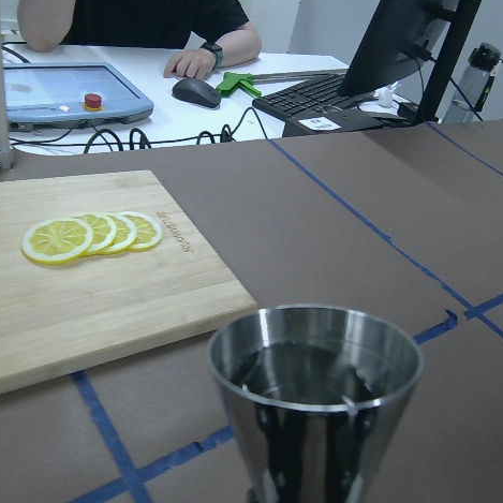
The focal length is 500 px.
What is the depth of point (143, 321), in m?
0.396
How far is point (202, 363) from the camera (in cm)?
39.9
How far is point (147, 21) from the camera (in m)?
1.271
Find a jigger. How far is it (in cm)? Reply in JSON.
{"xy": [317, 380], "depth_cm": 14.0}
